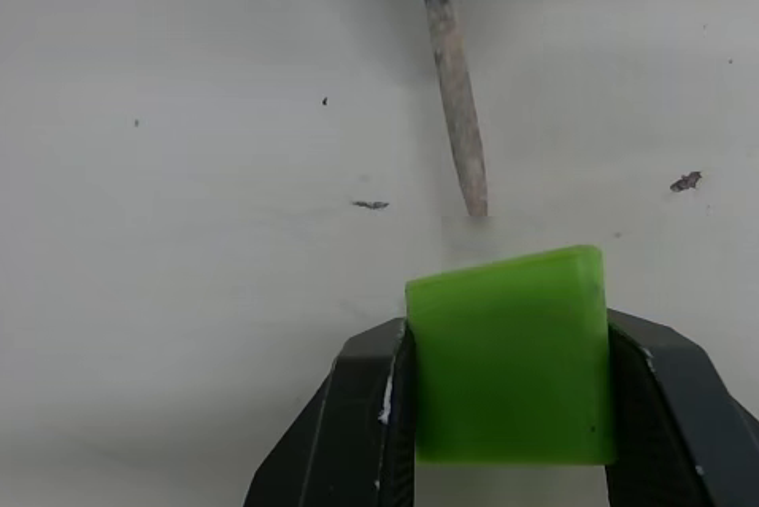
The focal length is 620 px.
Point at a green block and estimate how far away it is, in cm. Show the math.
Pixel: (508, 359)
Edges: (503, 260), (518, 463)
Span in the image = √((518 − 503)² + (463 − 260)²) = 204 px
Physical span ≈ 2.7 cm
Depth = focal length × physical span / span in the image = 620 × 2.7 / 204 = 8.2 cm
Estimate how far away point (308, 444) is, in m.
0.07
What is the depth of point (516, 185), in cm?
11.1
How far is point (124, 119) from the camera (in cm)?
10.7
